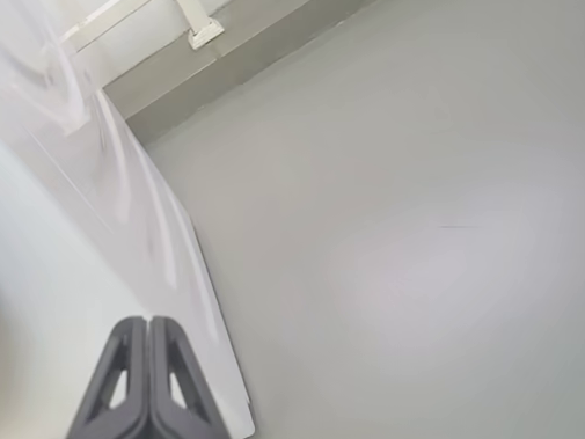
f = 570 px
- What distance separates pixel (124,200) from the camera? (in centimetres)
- 56 cm
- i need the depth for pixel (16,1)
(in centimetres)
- 59 cm
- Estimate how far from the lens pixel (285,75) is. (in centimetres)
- 115 cm
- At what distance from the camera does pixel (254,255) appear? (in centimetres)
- 82 cm
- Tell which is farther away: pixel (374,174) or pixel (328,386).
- Pixel (374,174)
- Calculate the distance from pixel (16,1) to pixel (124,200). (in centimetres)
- 25 cm
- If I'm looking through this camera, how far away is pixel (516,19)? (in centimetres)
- 97 cm
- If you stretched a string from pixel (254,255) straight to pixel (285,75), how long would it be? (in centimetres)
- 46 cm
